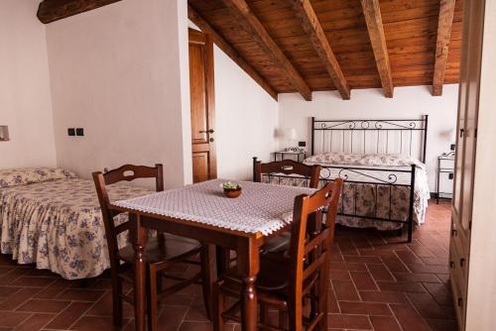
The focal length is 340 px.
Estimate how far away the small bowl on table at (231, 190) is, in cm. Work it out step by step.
Endpoints: (222, 188), (241, 188)
Actual size: about 10.3 cm
Apparent size = 241 - 222 = 19 px
Distance from the camera = focal length * actual size / apparent size = 340 * 10.3 / 19 = 184.3 cm
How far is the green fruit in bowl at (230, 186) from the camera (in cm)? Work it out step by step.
Endpoints: (221, 185), (240, 185)
Actual size: about 10.3 cm
Apparent size = 240 - 221 = 19 px
Distance from the camera = focal length * actual size / apparent size = 340 * 10.3 / 19 = 184.3 cm
